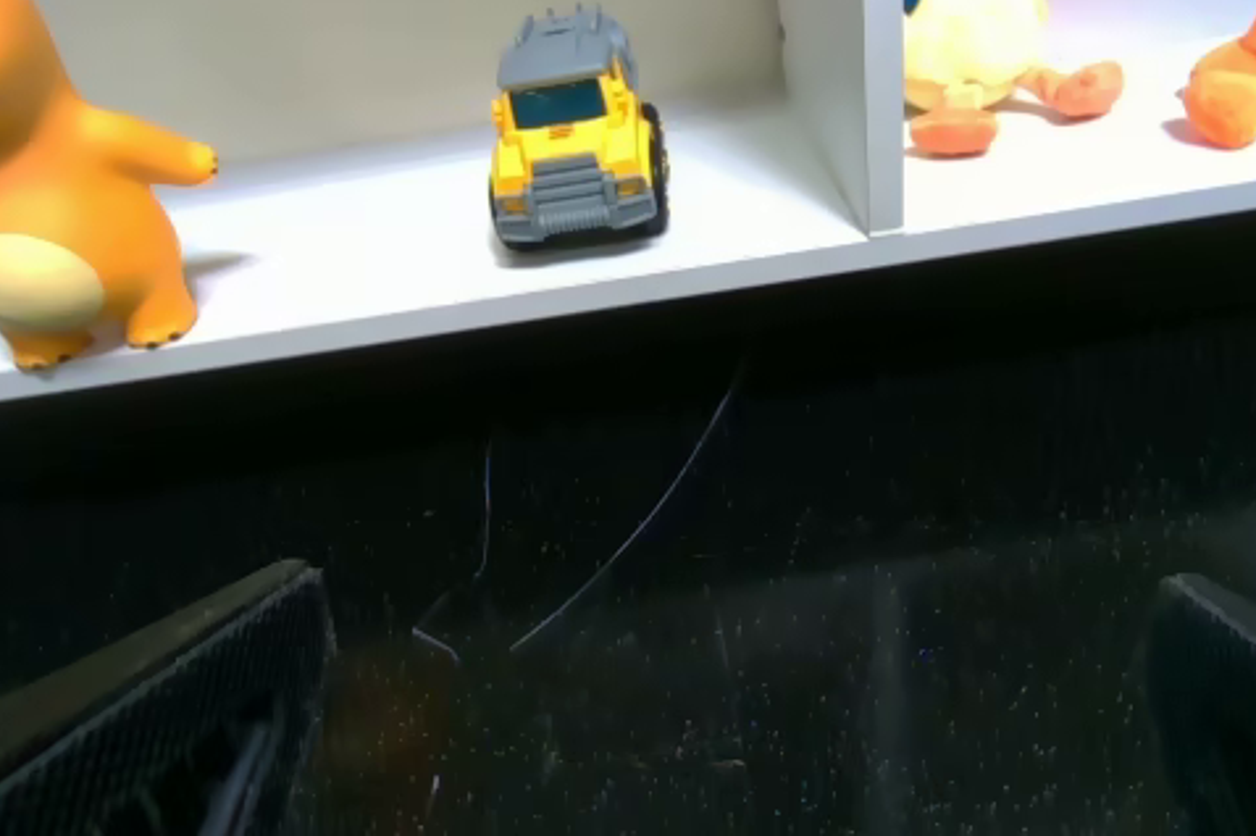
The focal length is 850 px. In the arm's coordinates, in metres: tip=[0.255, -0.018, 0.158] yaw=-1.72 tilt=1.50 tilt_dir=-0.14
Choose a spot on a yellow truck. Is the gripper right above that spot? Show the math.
Yellow truck: at (582, 143)
Spot straight below the gripper: below the picture
Offset right in the picture ≈ -0.049 m
Offset up in the picture ≈ 0.221 m
Picture right, in the arm's axes = (cos(yaw), sin(yaw)) = (cos(-1.72), sin(-1.72)) = (-0.149, -0.989)
Picture up, in the arm's axes = (-sin(yaw), cos(yaw)) = (0.989, -0.149)
Move = offset right × picture right + offset up × picture up = -0.049 × (-0.149, -0.989) + 0.221 × (0.989, -0.149) = (0.226, 0.016) m
Goal = tip + move = (0.255, -0.018) + (0.226, 0.016) = (0.481, -0.002) m
Distance to move = √(0.226² + 0.016²) = 0.227 m
Lined up (within 0.02 m)? 0.227 ≥ 0.02, so no
